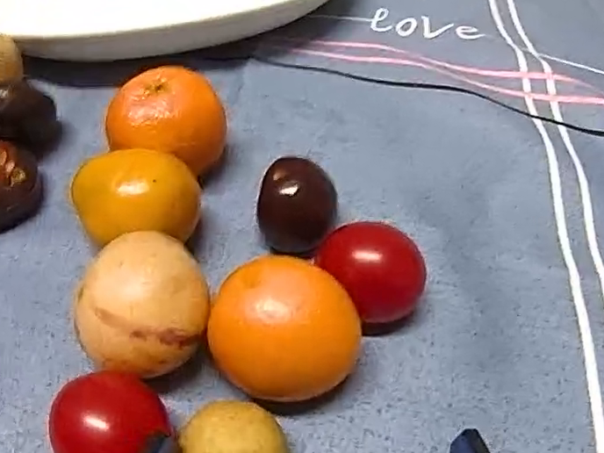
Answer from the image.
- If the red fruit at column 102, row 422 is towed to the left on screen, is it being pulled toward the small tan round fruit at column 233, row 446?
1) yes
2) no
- 2
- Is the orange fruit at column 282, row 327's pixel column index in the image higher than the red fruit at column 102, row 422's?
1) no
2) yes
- 2
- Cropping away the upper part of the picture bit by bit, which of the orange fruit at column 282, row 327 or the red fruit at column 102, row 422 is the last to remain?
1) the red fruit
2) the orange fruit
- 1
